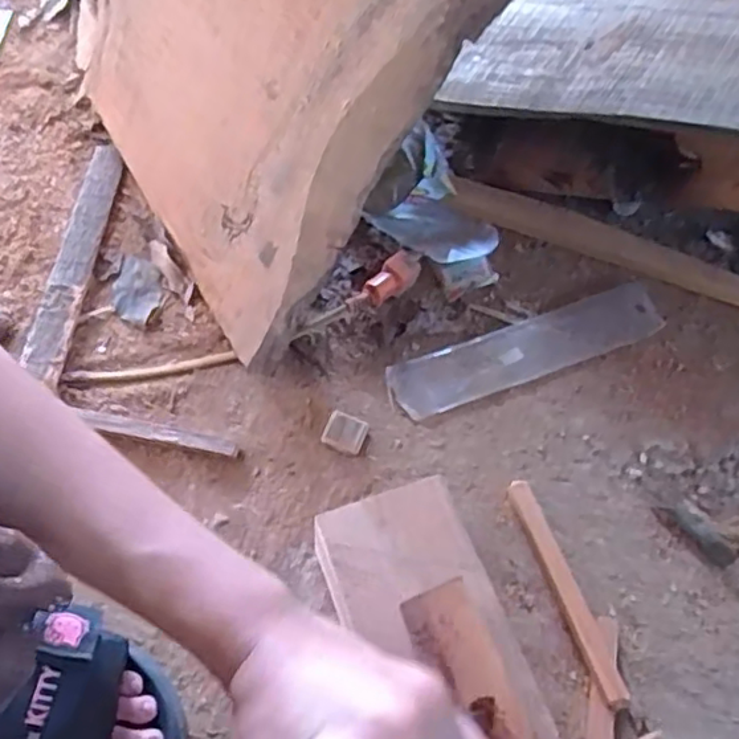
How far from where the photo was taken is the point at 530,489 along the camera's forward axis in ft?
1.97

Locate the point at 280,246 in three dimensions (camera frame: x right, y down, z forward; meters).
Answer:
(-0.067, -0.091, 0.555)

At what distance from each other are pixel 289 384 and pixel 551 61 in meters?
0.40

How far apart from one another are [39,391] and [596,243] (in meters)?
0.56

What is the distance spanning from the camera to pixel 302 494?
1.946ft

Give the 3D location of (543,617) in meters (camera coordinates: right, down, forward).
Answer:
(0.131, 0.187, 0.559)

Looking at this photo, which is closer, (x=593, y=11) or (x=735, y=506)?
(x=735, y=506)

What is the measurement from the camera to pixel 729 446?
0.64 m

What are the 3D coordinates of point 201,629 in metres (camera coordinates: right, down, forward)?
(-0.067, 0.104, 0.297)

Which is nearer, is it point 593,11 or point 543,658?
point 543,658

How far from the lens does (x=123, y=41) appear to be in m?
0.68

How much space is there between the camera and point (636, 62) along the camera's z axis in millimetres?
678

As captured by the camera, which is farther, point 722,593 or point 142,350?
point 142,350

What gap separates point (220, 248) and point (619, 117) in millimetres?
363

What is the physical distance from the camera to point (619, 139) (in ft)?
2.13

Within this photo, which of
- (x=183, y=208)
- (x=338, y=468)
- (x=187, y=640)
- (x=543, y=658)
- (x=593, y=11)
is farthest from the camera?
(x=593, y=11)

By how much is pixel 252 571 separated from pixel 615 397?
42.7 centimetres

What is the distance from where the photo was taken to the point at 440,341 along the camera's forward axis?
26.52 inches

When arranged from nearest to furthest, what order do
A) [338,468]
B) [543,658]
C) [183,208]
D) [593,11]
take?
[543,658] → [338,468] → [183,208] → [593,11]

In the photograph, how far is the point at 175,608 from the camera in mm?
298

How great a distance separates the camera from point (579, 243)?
0.72 meters

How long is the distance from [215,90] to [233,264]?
0.14m

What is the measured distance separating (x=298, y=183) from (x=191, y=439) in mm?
223
